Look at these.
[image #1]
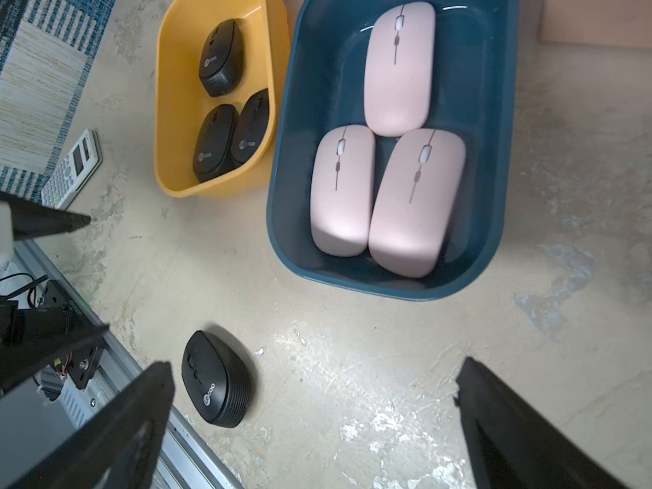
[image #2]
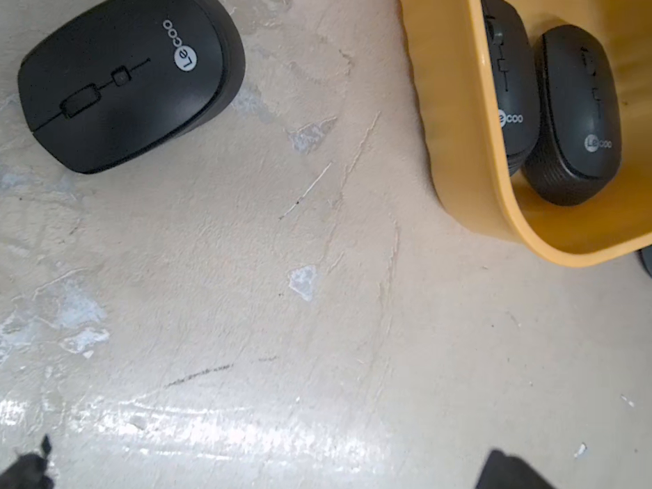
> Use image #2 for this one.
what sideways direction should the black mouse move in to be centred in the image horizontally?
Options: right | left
left
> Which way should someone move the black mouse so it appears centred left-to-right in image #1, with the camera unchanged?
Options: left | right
right
